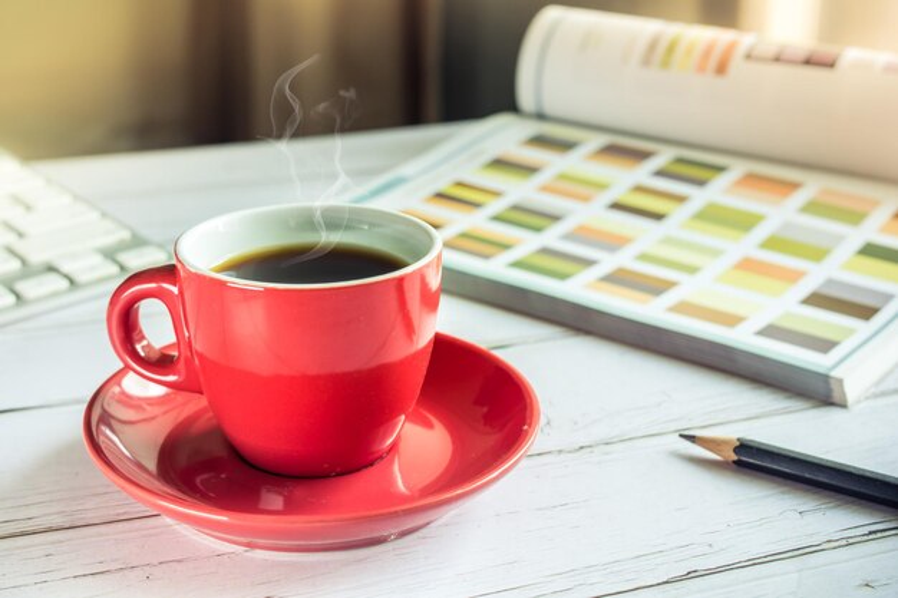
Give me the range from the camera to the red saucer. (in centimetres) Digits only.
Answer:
55
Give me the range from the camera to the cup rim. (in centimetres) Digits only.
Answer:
54
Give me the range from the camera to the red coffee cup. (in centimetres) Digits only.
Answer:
54
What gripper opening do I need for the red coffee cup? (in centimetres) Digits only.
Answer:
8
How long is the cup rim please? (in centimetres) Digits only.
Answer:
9
